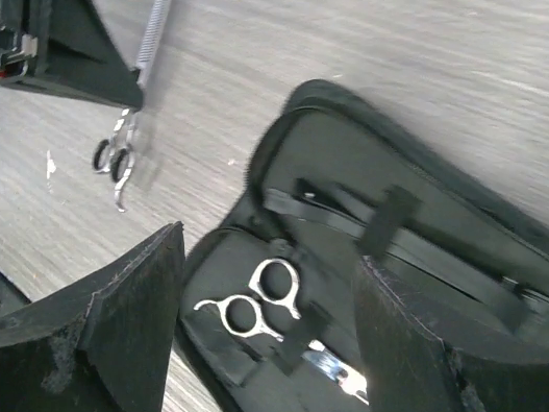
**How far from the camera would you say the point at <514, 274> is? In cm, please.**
About 19.5 cm from the camera.

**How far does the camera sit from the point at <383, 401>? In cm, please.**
Its depth is about 10.3 cm.

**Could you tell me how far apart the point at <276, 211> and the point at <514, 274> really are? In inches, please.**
The distance is about 4.6 in.

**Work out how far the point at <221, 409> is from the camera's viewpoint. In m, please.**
Depth: 0.266 m.

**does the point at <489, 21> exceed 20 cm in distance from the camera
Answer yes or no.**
Yes.

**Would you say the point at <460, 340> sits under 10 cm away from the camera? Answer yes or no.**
Yes.

